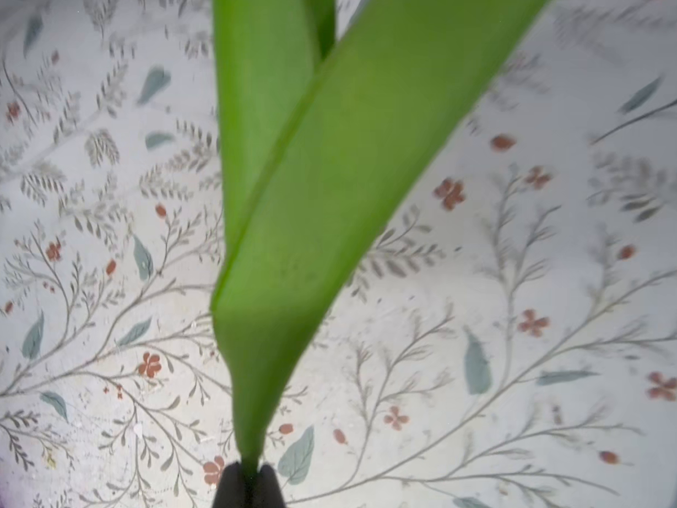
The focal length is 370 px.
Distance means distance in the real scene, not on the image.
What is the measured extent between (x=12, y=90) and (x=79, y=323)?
18.4 cm

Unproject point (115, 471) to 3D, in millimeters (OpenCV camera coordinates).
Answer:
(-141, 131, 205)

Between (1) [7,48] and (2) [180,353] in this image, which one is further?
(1) [7,48]

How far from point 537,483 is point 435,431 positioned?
0.173 ft

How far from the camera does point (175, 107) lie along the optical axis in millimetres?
245

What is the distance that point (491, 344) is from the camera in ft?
0.74

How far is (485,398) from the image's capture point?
22.2cm

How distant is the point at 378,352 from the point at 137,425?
15.7 cm

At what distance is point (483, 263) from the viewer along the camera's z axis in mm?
235

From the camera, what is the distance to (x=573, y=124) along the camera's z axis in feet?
0.82

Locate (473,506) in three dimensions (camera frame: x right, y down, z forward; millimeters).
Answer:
(69, 126, 213)

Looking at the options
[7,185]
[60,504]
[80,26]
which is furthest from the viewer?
[80,26]

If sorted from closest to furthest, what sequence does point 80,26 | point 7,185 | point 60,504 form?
point 60,504
point 7,185
point 80,26

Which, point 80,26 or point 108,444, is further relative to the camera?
point 80,26

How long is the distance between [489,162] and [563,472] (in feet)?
0.52

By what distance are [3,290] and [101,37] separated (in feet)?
0.63

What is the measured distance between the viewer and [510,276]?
0.23 meters

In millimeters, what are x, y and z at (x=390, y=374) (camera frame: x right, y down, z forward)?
(27, 66, 222)

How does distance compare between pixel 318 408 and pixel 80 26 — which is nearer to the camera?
pixel 318 408

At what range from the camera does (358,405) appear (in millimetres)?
218

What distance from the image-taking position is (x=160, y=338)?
0.22 metres

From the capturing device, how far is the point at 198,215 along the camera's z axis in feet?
0.77

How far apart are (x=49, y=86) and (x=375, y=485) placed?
1.119 feet
